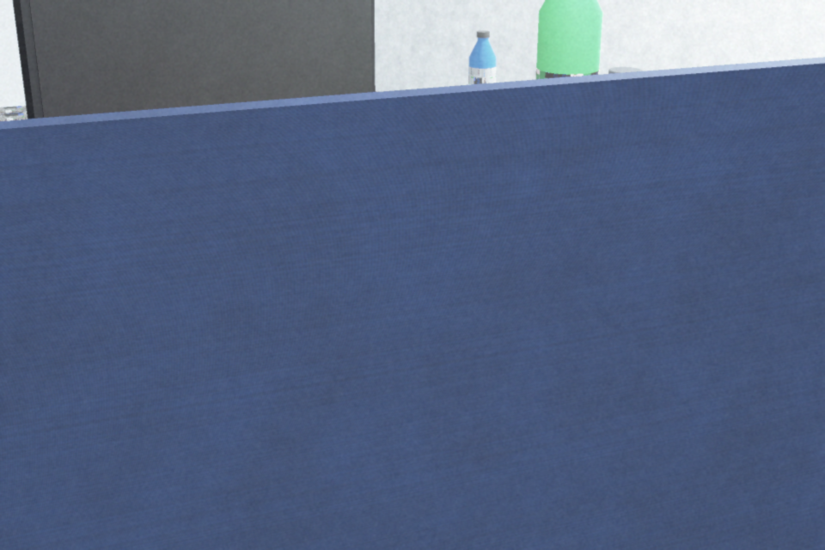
Question: distance camera point (175, 30)
A: 2.06 meters
B: 1.00 meters
Answer: B

Question: In this photo, does point (151, 336) lie less than 0.47 meters from the point the shot was taken from?
A: No
B: Yes
Answer: A

Question: Distance, point (462, 546) to point (811, 470)?
A: 0.33 meters
B: 0.16 meters
Answer: A

Question: How far does point (781, 293) sit from point (151, 336)?
A: 0.50 meters
B: 0.85 meters
Answer: A

Question: Can you tell me which is farther away, point (190, 8) or point (379, 5)?
A: point (379, 5)
B: point (190, 8)
Answer: A

Question: Point (379, 5) to point (175, 30), how far?
A: 3.18 meters
B: 4.72 meters
Answer: B

